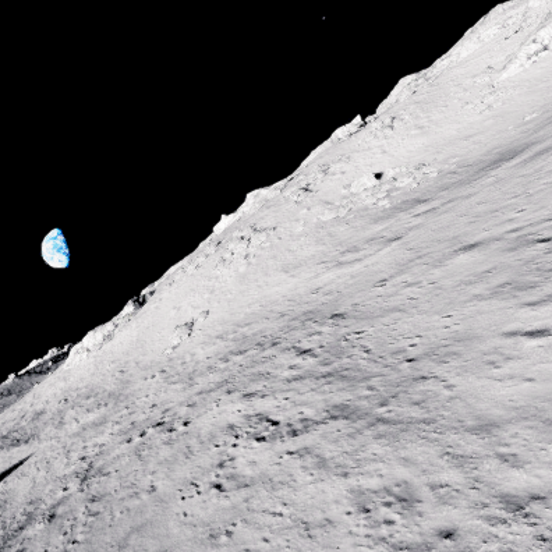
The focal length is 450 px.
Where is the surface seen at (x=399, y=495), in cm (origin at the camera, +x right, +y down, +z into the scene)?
(265, 476, 1015)

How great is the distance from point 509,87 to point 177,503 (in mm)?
45414

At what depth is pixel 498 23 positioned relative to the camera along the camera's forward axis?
57820mm

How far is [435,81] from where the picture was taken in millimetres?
56046

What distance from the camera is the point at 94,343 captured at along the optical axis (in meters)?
54.6

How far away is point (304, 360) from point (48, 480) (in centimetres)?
1844

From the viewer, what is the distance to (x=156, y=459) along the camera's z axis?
1870cm

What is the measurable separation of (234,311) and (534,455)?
28.4 m

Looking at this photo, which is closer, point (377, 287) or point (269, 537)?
point (269, 537)

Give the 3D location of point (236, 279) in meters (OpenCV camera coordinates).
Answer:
(-3.86, 0.27, 41.97)

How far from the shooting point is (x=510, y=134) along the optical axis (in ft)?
113

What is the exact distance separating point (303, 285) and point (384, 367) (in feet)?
55.2

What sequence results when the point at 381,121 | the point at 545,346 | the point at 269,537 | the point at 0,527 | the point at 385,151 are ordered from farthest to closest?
the point at 381,121, the point at 385,151, the point at 0,527, the point at 545,346, the point at 269,537

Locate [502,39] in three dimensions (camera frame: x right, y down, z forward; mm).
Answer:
(25866, -27257, 52163)

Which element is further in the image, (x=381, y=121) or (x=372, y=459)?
(x=381, y=121)

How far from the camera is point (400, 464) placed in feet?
35.9

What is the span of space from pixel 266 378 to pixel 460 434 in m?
10.3

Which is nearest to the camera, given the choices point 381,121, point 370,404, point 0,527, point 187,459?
point 370,404

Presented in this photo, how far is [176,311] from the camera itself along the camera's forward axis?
45.4 meters

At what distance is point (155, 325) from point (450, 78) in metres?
44.4

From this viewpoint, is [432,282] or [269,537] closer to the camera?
[269,537]

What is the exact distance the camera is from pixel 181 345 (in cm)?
3720

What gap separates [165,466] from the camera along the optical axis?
57.5 ft
